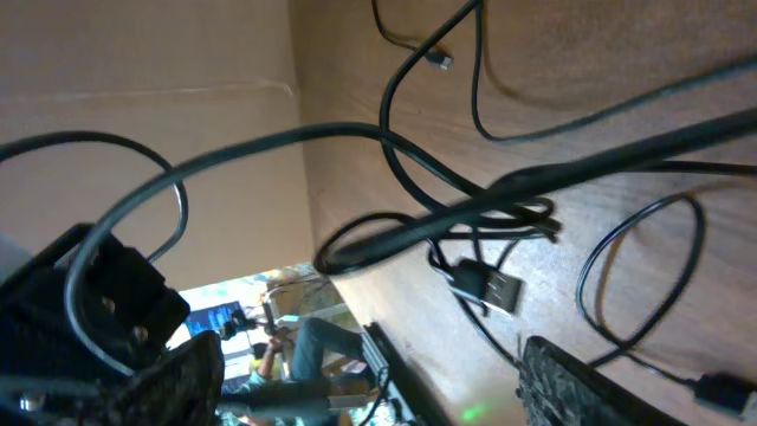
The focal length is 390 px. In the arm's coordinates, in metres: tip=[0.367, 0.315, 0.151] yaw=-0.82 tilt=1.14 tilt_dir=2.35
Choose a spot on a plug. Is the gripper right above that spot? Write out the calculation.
Plug: pixel (724, 392)
Spot straight below the gripper: (734, 229)
Offset right in the picture ≈ 0.021 m, ignoring height (the point only appears left of the landing spot because of the viewpoint)
Offset up in the picture ≈ -0.068 m
Picture right, in the arm's axes = (cos(yaw), sin(yaw)) = (cos(-0.82), sin(-0.82)) = (0.682, -0.731)
Picture up, in the arm's axes = (-sin(yaw), cos(yaw)) = (0.731, 0.682)
Move = offset right × picture right + offset up × picture up = 0.021 × (0.682, -0.731) + (-0.068) × (0.731, 0.682) = (-0.035, -0.062) m
Goal = tip + move = (0.367, 0.315) + (-0.035, -0.062) = (0.332, 0.253) m
Length of the move = √((-0.035)² + (-0.062)²) = 0.071 m
Lined up (within 0.02 m)? 0.071 ≥ 0.02, so no
